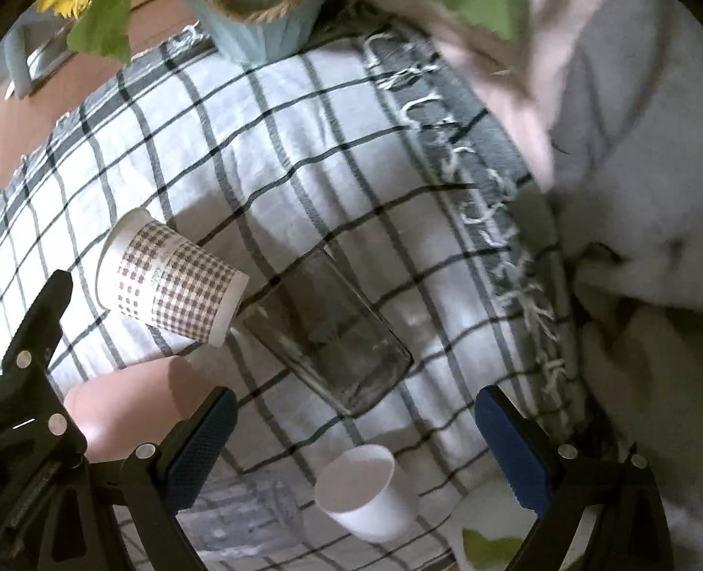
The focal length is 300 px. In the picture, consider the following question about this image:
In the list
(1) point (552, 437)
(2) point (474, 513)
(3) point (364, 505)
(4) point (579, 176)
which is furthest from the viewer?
(1) point (552, 437)

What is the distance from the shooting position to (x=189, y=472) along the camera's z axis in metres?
0.065

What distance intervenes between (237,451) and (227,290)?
140 millimetres

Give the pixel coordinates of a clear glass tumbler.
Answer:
(332,330)

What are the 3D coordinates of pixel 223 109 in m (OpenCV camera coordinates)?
(-0.110, -0.154, 0.207)

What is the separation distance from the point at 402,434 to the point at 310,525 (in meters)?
0.131

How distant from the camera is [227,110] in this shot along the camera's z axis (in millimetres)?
207

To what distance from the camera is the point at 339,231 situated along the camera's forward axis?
220 millimetres

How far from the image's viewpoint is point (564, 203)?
188mm

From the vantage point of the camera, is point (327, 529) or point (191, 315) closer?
point (191, 315)

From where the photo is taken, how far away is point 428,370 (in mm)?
231

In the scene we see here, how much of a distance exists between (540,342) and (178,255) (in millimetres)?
301

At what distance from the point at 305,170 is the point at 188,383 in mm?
176

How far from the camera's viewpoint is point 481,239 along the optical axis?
235mm

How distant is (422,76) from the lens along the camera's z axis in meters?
0.204

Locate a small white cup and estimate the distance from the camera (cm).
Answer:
[366, 493], 16.4 cm

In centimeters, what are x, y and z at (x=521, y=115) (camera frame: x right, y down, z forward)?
(14.5, -15.0, 19.4)

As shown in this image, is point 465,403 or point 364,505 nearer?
point 364,505

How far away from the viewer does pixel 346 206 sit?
223 mm

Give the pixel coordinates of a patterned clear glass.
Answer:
(246,517)
